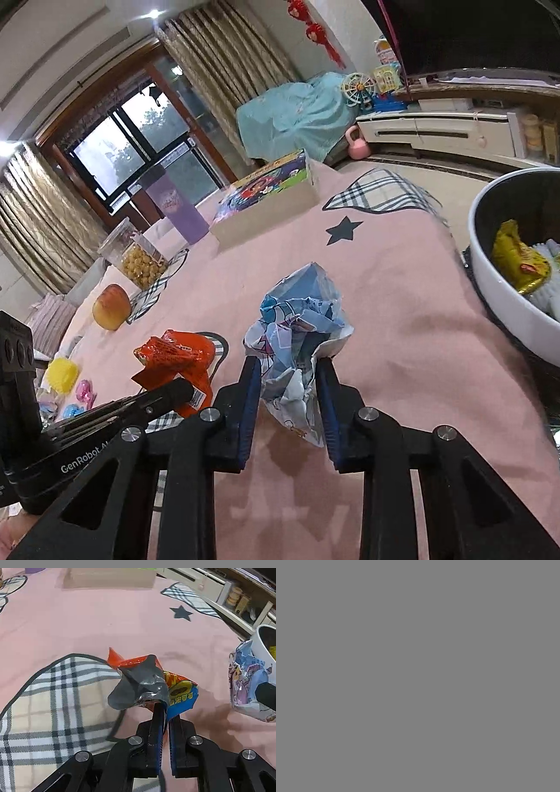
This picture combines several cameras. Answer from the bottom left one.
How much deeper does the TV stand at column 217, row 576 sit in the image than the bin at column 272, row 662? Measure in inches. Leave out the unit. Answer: 34.1
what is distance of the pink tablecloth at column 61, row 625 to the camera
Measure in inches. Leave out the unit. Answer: 8.5
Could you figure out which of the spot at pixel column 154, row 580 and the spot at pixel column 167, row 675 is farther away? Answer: spot at pixel column 154, row 580
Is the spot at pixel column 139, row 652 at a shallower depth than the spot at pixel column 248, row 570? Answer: yes
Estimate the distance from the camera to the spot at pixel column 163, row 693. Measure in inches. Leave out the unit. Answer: 4.1
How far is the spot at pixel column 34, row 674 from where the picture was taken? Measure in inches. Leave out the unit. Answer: 6.5
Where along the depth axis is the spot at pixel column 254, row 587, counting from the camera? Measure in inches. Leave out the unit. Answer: 35.7
